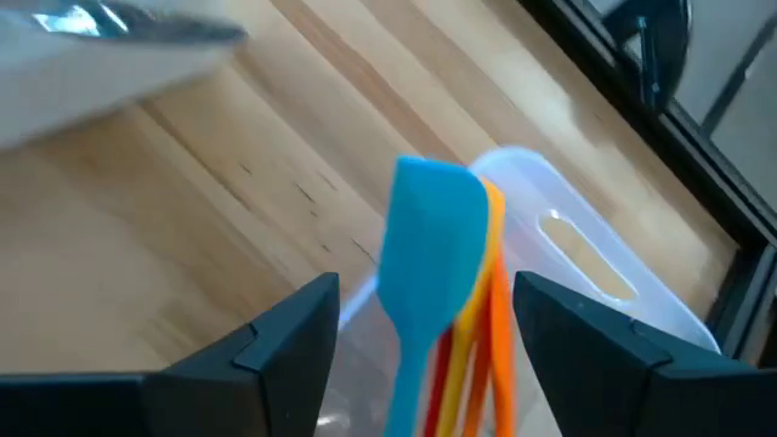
TCP move to the blue spatula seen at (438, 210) (L/R, U/D, F/B) = right 0.4 centimetres, then up 0.9 centimetres, then forward 3.6 centimetres
wrist-cam fingertip alignment to the knife = left 11.8 centimetres, then up 7.4 centimetres
the knife offset from the gripper tips along pointing direction = 6.7 centimetres
